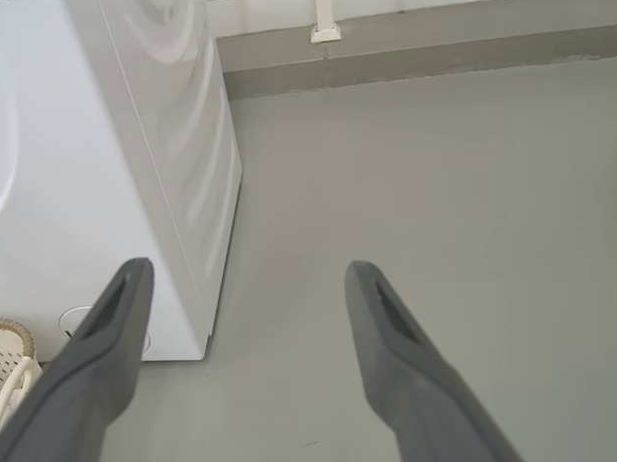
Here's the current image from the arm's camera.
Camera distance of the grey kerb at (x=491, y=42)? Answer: Somewhere near 105.7 cm.
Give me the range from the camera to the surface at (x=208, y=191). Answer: The camera is 63.0 cm from the surface at (x=208, y=191).
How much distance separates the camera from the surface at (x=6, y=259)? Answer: 46.1 cm from the camera.
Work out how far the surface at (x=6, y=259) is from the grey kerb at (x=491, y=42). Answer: Estimated: 100.2 cm.
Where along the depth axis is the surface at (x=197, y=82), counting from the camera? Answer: It's about 60.2 cm away.
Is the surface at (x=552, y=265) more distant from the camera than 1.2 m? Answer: No.
